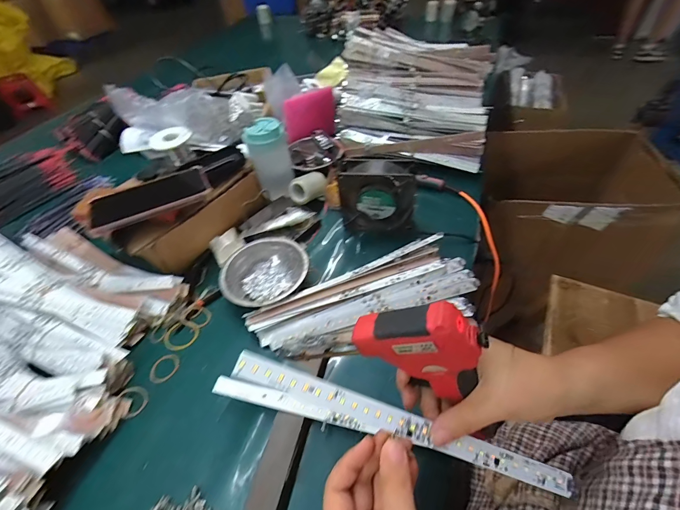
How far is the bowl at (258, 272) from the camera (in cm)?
48.7
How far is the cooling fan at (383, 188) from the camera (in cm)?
52.3
